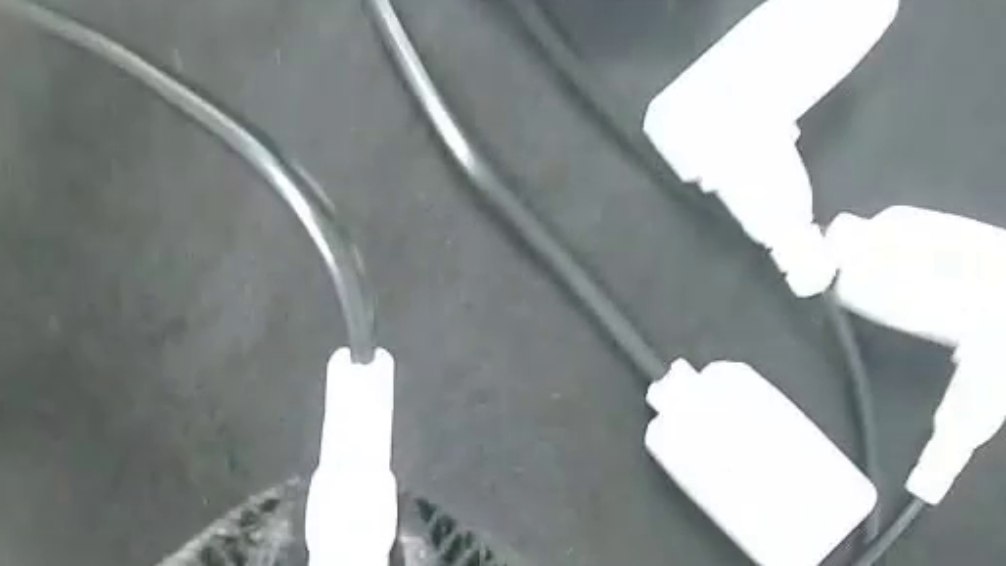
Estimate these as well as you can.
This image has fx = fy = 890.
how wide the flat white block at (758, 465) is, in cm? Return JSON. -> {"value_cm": 3.2}
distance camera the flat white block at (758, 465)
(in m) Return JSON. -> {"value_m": 0.207}
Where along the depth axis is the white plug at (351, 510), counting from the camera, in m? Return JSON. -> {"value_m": 0.119}
